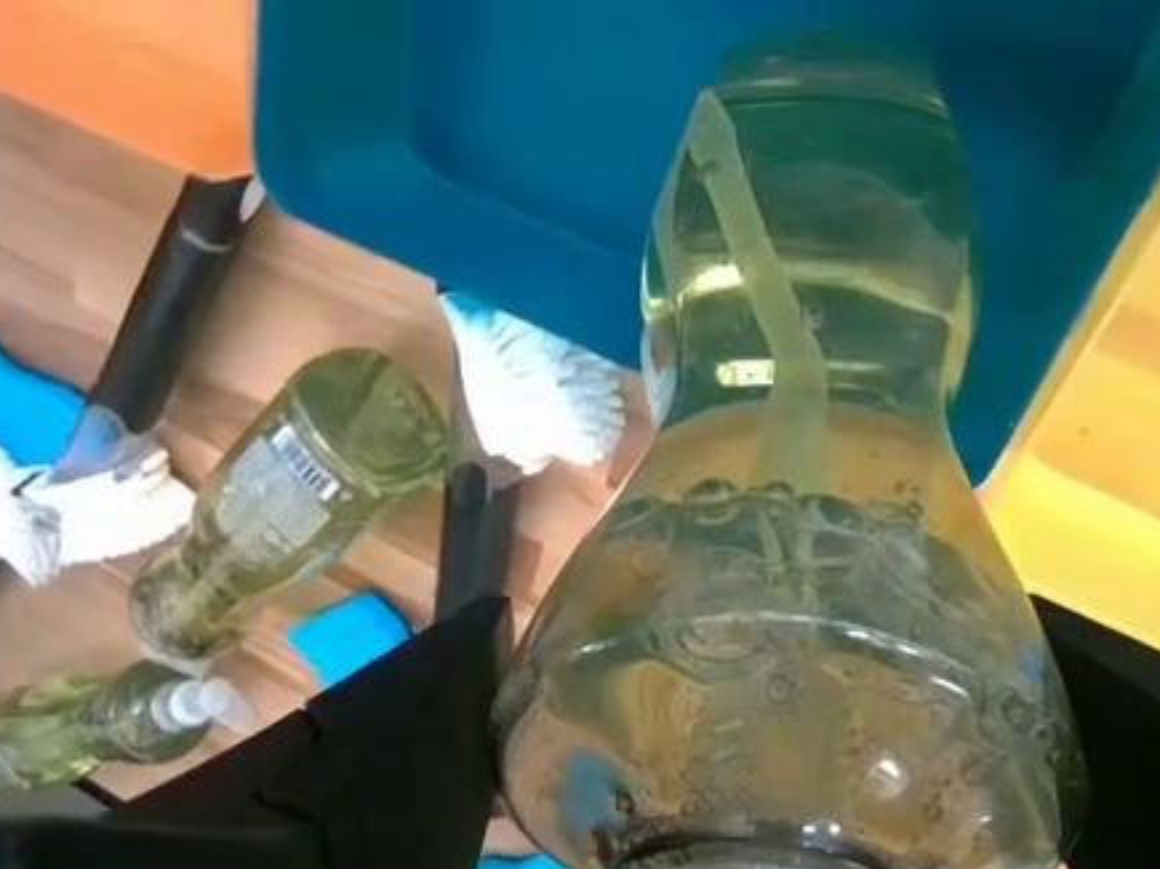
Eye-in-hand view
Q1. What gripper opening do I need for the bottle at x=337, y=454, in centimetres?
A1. 6.0 centimeters

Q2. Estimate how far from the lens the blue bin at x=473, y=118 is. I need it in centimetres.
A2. 32.2 centimeters

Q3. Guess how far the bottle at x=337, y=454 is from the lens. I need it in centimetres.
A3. 33.0 centimeters

